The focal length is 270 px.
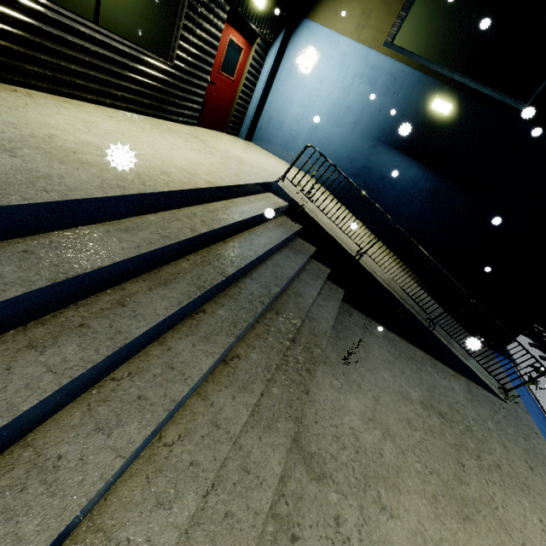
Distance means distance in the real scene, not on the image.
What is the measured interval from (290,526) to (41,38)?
241 inches

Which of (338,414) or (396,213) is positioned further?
(396,213)

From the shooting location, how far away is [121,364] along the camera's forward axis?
2.01 metres

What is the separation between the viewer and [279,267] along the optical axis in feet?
14.5

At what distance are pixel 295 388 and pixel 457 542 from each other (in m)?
2.20

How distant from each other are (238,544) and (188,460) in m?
0.65

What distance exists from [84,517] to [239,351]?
1.68 metres

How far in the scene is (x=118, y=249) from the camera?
224 cm

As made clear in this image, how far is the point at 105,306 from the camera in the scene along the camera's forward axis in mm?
2062

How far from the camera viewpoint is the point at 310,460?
9.27 feet

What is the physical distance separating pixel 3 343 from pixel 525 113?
7.44 m

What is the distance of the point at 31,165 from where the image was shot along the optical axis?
7.17 feet

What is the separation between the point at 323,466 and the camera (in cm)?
284

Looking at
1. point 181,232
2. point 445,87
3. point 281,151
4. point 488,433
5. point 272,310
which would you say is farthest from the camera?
point 281,151

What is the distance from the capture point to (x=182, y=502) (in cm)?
174

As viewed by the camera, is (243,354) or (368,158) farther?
(368,158)

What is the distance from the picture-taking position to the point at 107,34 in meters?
4.14

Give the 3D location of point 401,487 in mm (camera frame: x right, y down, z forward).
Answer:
(1424, 2379, 3027)

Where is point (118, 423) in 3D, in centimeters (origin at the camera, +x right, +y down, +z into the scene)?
(-97, 95, 171)

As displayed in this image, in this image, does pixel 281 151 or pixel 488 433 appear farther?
pixel 281 151

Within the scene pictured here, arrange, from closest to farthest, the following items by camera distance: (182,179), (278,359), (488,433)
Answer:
(278,359) → (182,179) → (488,433)

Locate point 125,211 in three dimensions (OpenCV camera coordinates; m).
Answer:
(-1.40, -0.59, 2.60)

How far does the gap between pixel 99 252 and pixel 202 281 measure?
3.19ft
